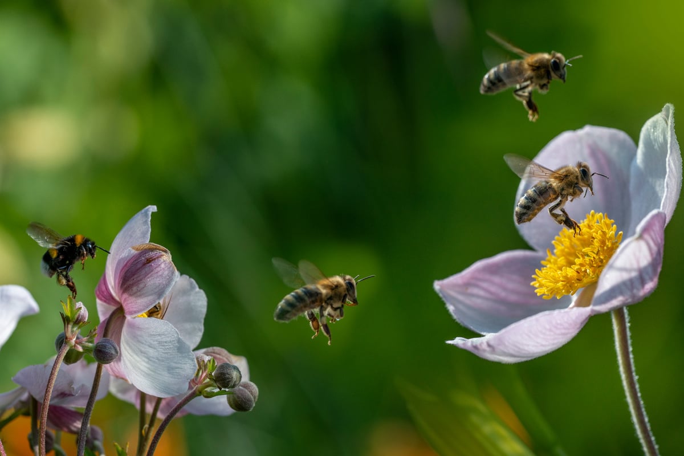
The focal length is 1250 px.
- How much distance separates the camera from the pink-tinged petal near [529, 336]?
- I'd estimate 7.0 inches.
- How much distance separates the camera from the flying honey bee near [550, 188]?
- I'd say 8.0 inches.
